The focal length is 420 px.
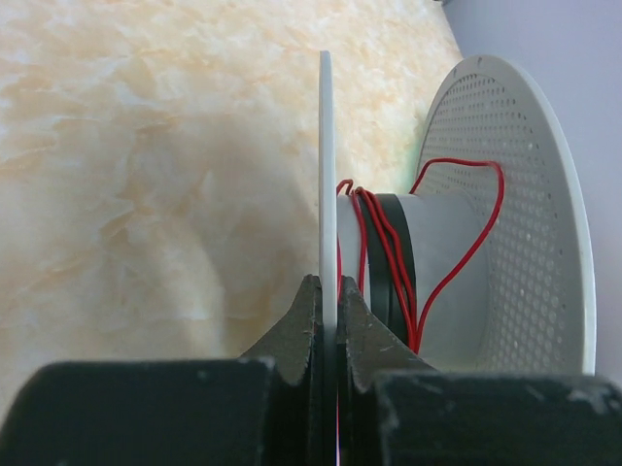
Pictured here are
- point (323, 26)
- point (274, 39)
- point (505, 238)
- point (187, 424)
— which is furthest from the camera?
point (323, 26)

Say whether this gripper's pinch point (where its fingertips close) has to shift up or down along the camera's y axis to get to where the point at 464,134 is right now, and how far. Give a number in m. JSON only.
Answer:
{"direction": "up", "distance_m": 0.062}

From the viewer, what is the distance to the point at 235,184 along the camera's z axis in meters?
0.28

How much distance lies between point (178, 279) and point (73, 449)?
213 mm

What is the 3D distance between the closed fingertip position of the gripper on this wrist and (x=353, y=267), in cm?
1.3

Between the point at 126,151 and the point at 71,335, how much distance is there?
0.328ft

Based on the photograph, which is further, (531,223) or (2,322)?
(2,322)

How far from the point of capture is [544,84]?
0.63m

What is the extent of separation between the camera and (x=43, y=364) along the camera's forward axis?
0.18 m

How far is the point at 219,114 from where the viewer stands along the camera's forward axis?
0.28m

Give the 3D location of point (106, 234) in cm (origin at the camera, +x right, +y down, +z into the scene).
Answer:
(-10.3, 0.1, 21.7)

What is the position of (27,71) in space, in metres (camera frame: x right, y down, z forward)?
(-0.139, -0.079, 0.211)

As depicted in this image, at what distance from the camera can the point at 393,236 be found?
158 millimetres

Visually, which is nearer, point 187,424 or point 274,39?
point 187,424

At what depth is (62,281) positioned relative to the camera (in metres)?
0.20

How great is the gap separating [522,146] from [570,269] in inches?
1.82

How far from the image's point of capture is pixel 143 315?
0.22 m

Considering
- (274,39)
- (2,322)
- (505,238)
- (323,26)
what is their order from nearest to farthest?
(505,238), (2,322), (274,39), (323,26)

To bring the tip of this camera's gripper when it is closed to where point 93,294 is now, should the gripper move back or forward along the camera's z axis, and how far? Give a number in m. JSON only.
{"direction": "forward", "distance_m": 0.056}

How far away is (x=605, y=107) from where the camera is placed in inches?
23.27

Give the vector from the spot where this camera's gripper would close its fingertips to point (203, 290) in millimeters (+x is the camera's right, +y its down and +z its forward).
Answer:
(-69, 14, 95)

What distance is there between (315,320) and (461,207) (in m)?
0.09

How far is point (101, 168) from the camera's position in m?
0.22

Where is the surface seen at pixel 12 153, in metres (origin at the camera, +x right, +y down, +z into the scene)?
(-0.137, -0.036, 0.198)

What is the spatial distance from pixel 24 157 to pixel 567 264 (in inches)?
8.89

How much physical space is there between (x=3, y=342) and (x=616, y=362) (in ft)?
2.82
